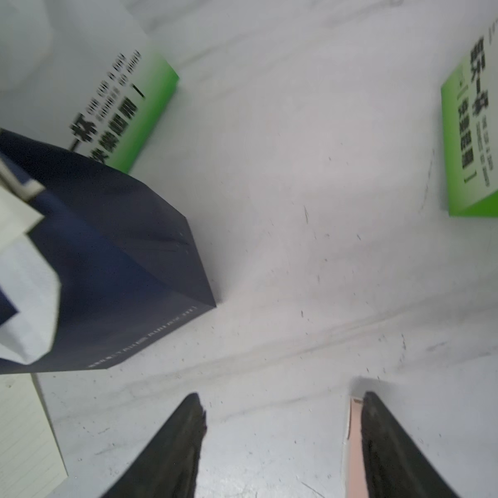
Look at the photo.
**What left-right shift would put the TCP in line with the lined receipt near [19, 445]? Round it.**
left 25cm

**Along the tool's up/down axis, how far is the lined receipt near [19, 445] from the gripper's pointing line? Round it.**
down 19cm

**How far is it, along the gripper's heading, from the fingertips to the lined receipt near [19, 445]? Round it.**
10cm

